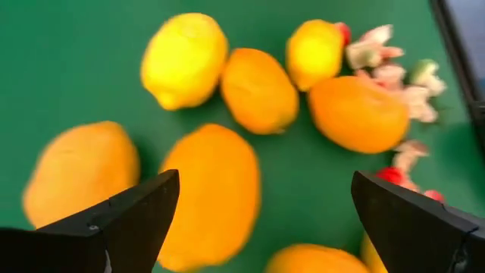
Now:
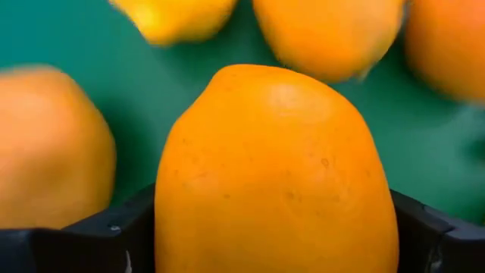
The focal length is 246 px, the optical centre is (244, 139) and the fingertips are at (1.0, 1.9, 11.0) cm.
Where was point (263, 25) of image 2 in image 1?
[224, 102]
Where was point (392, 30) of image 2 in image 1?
[290, 112]
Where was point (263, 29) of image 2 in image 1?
[225, 104]
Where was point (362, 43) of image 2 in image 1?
[269, 119]
